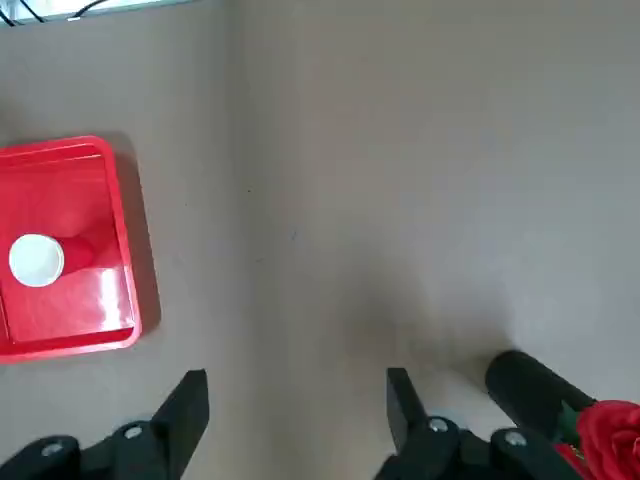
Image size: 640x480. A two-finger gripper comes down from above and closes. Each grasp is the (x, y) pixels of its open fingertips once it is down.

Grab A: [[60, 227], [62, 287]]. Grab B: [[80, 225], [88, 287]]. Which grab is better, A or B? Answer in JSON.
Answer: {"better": "A", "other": "slips"}

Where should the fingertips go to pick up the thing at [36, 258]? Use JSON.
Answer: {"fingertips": [[45, 226], [57, 289]]}

